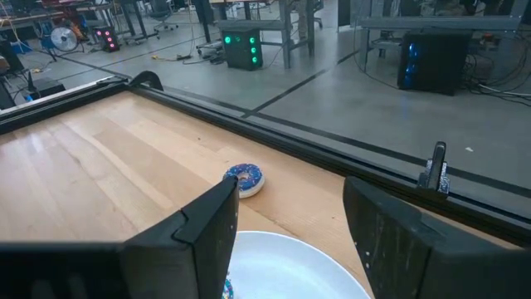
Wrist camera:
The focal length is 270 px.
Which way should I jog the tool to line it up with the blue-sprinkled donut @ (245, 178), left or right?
That's left.
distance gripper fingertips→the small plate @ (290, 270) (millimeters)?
The small plate @ (290, 270) is 121 millimeters away.
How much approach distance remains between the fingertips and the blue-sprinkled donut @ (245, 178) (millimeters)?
About 182 millimeters.
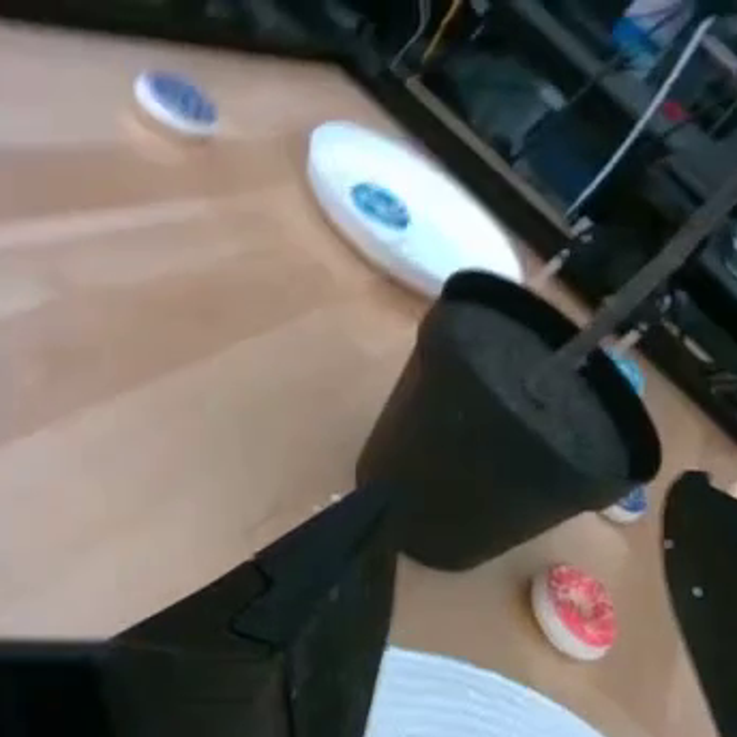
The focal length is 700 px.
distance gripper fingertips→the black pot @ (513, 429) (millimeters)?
The black pot @ (513, 429) is 147 millimeters away.
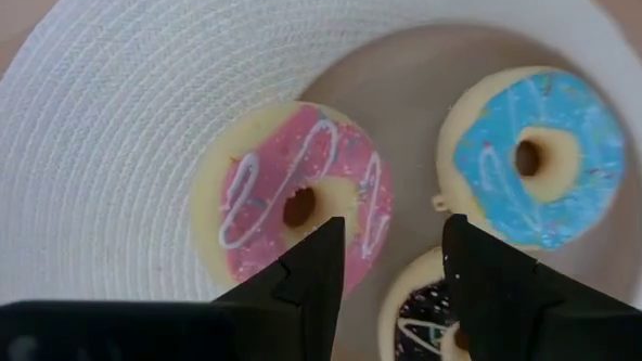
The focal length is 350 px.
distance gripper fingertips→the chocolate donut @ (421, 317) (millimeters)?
The chocolate donut @ (421, 317) is 67 millimeters away.
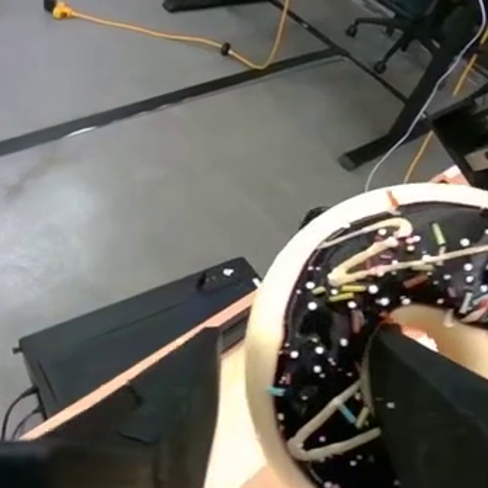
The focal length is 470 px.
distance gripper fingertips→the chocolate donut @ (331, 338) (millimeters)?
The chocolate donut @ (331, 338) is 8 millimeters away.
